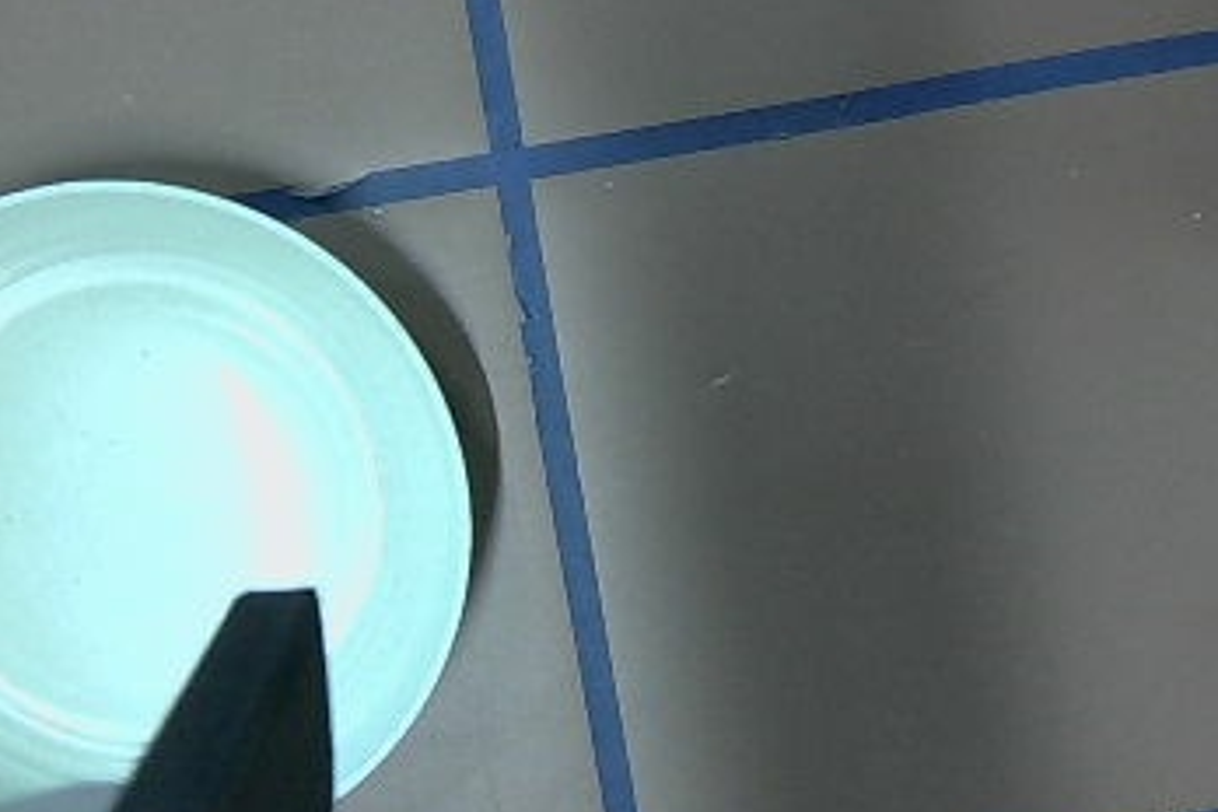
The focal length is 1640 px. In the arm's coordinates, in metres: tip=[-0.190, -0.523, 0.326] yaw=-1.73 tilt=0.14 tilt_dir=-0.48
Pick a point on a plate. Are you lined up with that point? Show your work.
Plate: at (103, 411)
Spot straight below the gripper: (715, 281)
Offset right in the image ≈ -0.173 m
Offset up in the image ≈ -0.034 m
Image right, in the arm's axes = (cos(yaw), sin(yaw)) = (cos(-1.73), sin(-1.73)) = (-0.159, -0.987)
Image up, in the arm's axes = (-sin(yaw), cos(yaw)) = (0.987, -0.159)
Move = offset right × image right + offset up × image up = -0.173 × (-0.159, -0.987) + (-0.034) × (0.987, -0.159) = (-0.006, 0.176) m
Target = tip + move = (-0.190, -0.523) + (-0.006, 0.176) = (-0.196, -0.347) m
Distance to move = √((-0.006)² + 0.176²) = 0.176 m
Lined up (within 0.02 m)? 0.176 ≥ 0.02, so no
